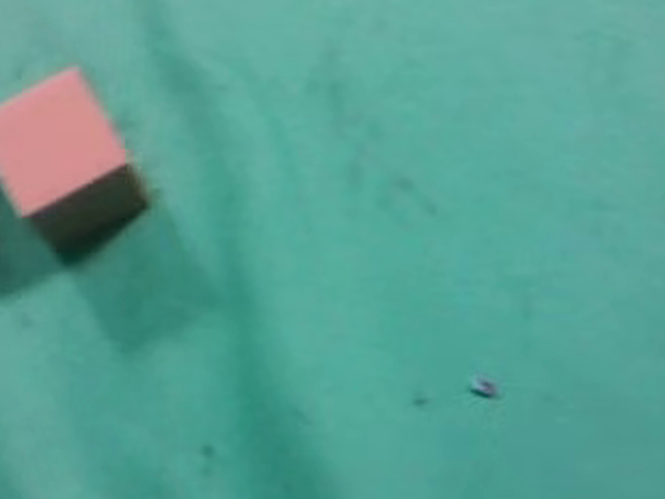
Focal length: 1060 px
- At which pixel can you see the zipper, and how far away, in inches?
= Not in this picture
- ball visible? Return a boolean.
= False
- Point to the cube, then give the depth in inches.
= [55, 156], 10.6 in
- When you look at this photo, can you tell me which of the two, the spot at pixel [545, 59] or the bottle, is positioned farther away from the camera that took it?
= Bottle not found
